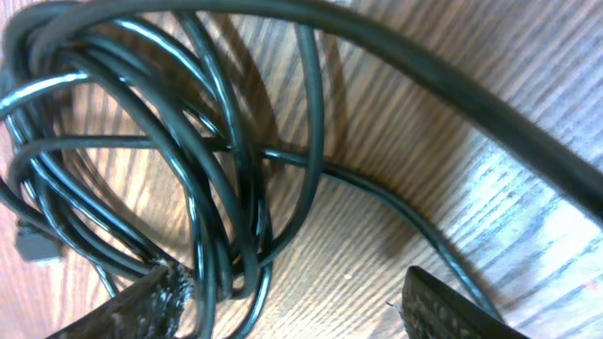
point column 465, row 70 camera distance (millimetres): 75
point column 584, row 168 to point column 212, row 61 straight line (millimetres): 102
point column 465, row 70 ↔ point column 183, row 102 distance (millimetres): 81
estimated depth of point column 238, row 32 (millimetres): 87
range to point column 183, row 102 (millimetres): 96
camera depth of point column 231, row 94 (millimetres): 90
